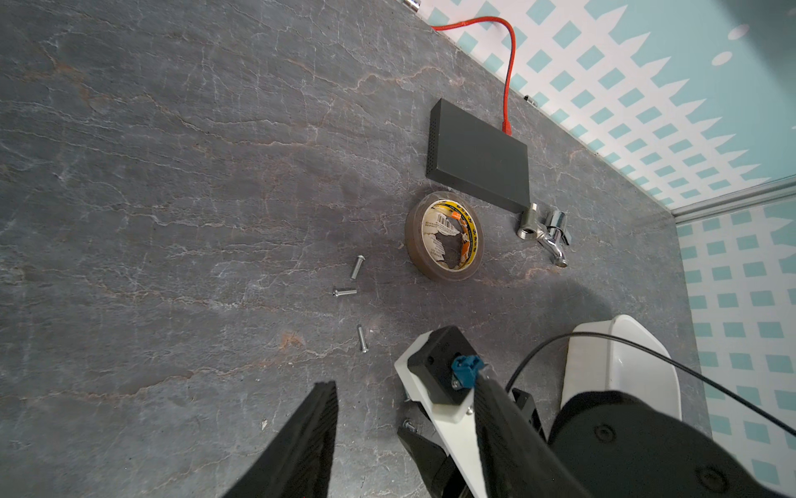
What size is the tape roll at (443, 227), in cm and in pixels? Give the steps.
Real span ≈ 9.7 cm
Edges: (441, 191), (445, 280)
Span in pixels = sqrt((445 - 441)^2 + (280 - 191)^2) = 89 px
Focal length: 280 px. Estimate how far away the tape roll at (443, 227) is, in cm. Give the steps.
Depth = focal length * real span / span in pixels = 280 * 9.7 / 89 = 30.5 cm
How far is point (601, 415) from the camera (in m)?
0.111
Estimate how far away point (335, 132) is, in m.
0.304
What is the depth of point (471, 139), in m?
0.367
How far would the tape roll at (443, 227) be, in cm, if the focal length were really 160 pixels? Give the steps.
Depth = focal length * real span / span in pixels = 160 * 9.7 / 89 = 17.4 cm
